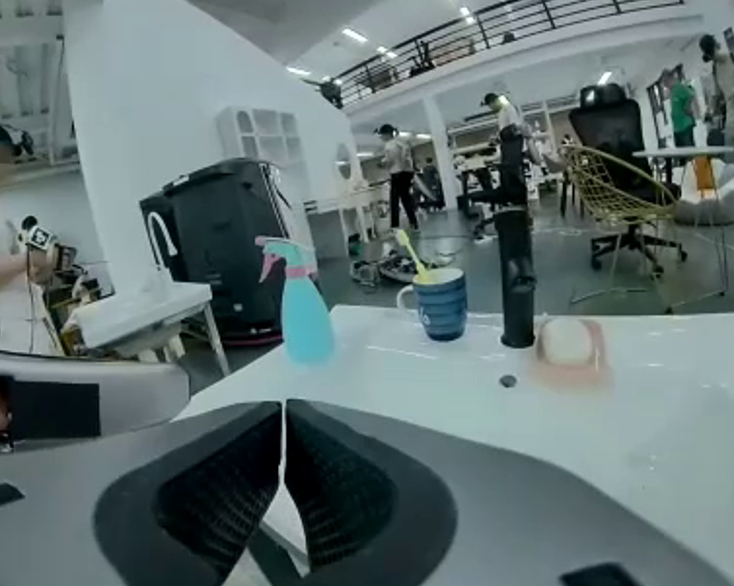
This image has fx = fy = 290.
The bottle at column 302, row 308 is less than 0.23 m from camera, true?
no
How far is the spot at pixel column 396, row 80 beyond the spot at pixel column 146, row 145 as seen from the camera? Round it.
3.6 m
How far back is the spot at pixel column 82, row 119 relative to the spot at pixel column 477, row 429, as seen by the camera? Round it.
0.7 m
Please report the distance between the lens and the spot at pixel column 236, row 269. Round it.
1.4 m
